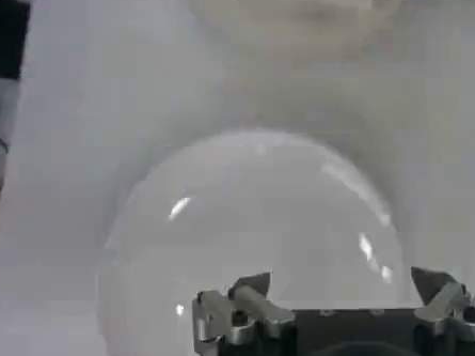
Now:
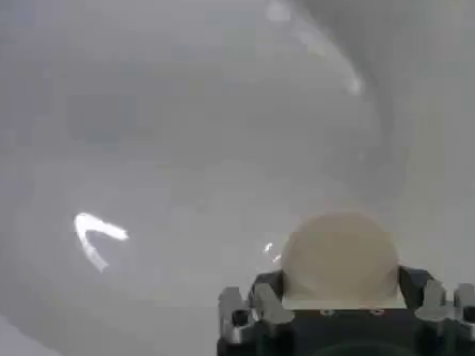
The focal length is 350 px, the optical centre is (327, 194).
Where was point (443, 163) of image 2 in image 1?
[452, 244]
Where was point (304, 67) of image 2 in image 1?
[335, 186]
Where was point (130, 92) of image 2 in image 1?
[216, 216]
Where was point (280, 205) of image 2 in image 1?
[323, 290]
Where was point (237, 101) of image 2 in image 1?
[288, 214]
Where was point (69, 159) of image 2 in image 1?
[175, 266]
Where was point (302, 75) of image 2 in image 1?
[333, 191]
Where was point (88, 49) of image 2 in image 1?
[190, 192]
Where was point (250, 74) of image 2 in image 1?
[296, 194]
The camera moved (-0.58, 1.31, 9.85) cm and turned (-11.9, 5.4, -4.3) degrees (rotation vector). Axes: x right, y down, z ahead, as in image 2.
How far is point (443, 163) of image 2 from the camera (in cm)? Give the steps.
Match in image 1: (452, 244)
Lens distortion: small
With the camera's turn undone = (452, 244) rotated by (11.9, -5.4, 4.3) degrees = (414, 178)
Shift in x = 414 - 443 = -29 px
Pixels from centre = 414 - 327 = 87 px
Depth = (focal length · move right - pixels from centre · move ahead) / shift = (350 · (-0.58) - 87 · 9.85) / (-29) = (-203 - 856.95) / (-29) = -1059.95 / (-29) = 36.6 cm
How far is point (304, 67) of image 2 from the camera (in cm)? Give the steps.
Match in image 1: (335, 186)
Lens distortion: small
With the camera's turn undone = (335, 186) rotated by (11.9, -5.4, 4.3) degrees = (305, 111)
Shift in y = 111 - 67 = 44 px
Pixels from centre = 111 - 194 = -83 px
Depth = (focal length · move down - pixels from centre · move ahead) / shift = (350 · 1.31 - (-83) · 9.85) / 44 = (458.5 - (-817.55)) / 44 = 1276.05 / 44 = 29.0 cm
